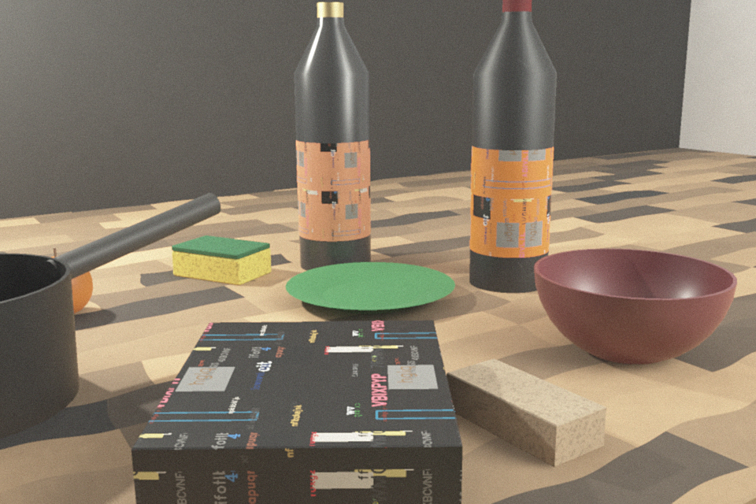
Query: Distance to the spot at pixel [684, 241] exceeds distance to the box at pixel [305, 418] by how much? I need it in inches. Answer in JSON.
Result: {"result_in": 25.8}
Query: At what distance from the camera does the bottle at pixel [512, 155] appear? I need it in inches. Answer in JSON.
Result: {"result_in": 32.5}
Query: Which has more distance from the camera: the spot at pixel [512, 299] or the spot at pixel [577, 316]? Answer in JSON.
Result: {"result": "spot at pixel [512, 299]"}
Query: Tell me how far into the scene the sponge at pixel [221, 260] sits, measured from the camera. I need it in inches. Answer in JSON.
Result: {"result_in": 35.4}
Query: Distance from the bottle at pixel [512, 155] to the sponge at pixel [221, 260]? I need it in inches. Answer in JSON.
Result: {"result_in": 13.5}
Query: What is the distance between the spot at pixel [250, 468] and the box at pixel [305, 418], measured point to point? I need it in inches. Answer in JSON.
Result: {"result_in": 1.7}
